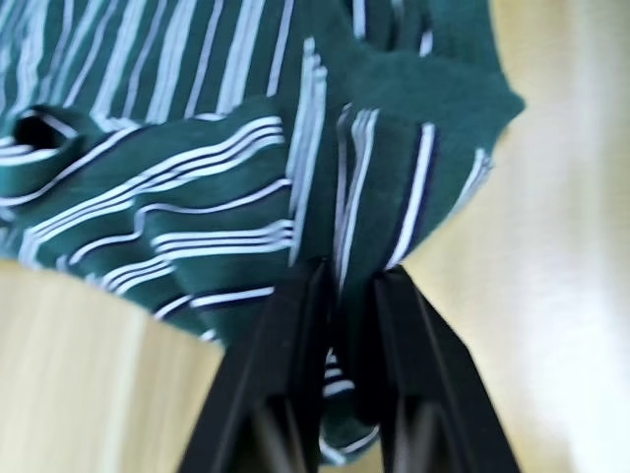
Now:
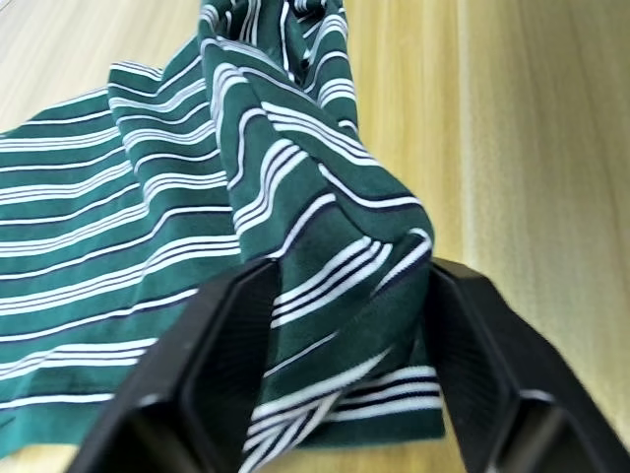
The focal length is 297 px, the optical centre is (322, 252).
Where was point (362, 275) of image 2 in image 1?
moved
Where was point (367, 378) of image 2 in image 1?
moved
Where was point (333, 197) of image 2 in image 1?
moved
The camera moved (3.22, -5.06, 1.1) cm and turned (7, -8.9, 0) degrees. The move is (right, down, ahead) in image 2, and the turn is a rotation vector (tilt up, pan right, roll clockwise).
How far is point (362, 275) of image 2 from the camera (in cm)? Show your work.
In image 1: it moved, so can't triangulate
Estimated depth ≈ 8.6 cm
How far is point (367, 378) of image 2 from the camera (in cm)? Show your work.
In image 1: it moved, so can't triangulate
Estimated depth ≈ 8.6 cm
